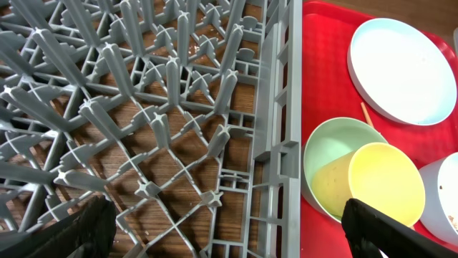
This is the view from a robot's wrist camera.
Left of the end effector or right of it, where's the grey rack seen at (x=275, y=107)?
right
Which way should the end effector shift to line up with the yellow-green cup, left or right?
right
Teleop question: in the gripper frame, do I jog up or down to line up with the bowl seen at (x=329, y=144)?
down
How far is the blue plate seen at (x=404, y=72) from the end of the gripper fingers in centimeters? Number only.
41.5
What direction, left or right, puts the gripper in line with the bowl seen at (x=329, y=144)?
right
